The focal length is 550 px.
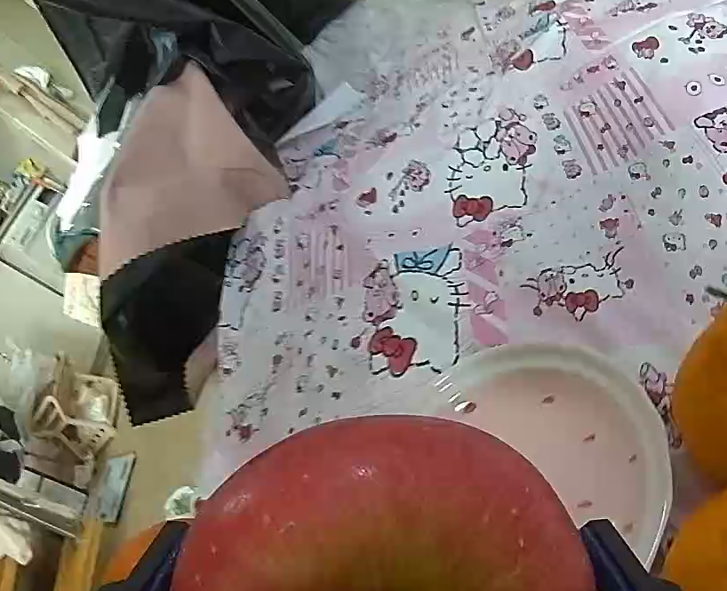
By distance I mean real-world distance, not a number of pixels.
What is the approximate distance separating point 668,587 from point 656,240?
0.307m

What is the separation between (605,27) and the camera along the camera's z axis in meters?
0.483

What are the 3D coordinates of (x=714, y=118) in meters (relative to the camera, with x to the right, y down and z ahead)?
(0.260, -0.145, 0.339)

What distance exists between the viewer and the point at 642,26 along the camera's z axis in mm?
443

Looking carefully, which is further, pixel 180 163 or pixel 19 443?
pixel 19 443

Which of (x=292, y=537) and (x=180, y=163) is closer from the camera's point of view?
(x=292, y=537)

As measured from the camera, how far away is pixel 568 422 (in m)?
0.305

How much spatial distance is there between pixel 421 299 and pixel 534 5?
1.620ft

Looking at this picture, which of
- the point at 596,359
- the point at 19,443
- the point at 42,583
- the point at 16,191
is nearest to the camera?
the point at 596,359

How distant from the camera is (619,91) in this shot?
0.426 meters

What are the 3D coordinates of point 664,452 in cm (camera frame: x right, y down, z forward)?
(14.9, 7.3, 23.3)

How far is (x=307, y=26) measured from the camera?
1.303m

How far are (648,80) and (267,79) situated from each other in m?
0.560

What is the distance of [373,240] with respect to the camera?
53.4 centimetres

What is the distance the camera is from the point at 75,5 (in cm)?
74.4

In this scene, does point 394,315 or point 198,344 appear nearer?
point 394,315

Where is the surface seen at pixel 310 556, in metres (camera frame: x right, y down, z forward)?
(-0.008, 0.039, 0.075)

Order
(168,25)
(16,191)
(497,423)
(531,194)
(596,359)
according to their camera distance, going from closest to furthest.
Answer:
(596,359) → (497,423) → (531,194) → (168,25) → (16,191)

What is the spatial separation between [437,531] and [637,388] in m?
0.230

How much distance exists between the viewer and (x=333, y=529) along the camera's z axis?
0.077 metres

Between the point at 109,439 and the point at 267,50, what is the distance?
1.807m

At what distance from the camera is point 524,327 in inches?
14.24

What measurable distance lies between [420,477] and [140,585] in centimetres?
5.4
